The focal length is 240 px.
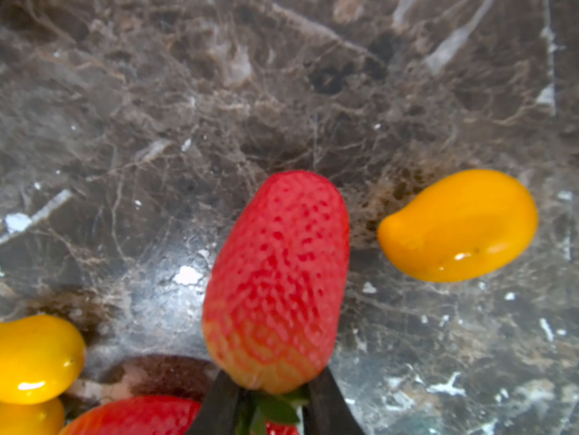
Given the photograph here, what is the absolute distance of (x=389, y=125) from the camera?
8.0cm

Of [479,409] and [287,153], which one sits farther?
[479,409]

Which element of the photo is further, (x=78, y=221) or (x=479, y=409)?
(x=479, y=409)

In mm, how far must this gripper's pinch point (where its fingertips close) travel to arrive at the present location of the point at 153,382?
53

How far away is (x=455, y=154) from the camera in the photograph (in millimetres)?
83

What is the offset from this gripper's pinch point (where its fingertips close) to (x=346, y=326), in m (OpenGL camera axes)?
(0.029, 0.010, -0.002)

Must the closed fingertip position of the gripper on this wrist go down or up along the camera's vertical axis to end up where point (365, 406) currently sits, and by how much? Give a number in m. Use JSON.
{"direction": "down", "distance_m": 0.024}

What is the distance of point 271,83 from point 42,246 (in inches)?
3.92

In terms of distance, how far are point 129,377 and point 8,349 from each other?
0.04 meters

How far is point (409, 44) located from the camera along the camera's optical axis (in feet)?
0.25

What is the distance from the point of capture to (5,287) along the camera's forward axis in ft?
0.29

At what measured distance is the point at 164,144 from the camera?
79 millimetres

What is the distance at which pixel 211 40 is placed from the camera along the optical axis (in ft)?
0.24

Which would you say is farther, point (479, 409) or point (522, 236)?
point (479, 409)

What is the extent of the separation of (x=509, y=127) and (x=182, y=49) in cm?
10.5

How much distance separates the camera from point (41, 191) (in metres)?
0.08

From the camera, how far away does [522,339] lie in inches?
3.92

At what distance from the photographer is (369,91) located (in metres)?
0.08

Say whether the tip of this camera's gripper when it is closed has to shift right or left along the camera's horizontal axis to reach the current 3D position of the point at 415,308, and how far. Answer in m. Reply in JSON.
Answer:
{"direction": "right", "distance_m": 0.054}

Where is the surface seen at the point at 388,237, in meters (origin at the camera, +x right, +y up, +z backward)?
(0.030, -0.006, -0.076)

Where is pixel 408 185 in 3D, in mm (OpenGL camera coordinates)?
(40, 10, -85)

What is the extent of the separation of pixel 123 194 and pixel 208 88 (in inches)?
1.77

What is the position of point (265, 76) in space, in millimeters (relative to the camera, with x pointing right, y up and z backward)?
(-8, 41, -75)

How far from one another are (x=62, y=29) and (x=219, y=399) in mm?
112
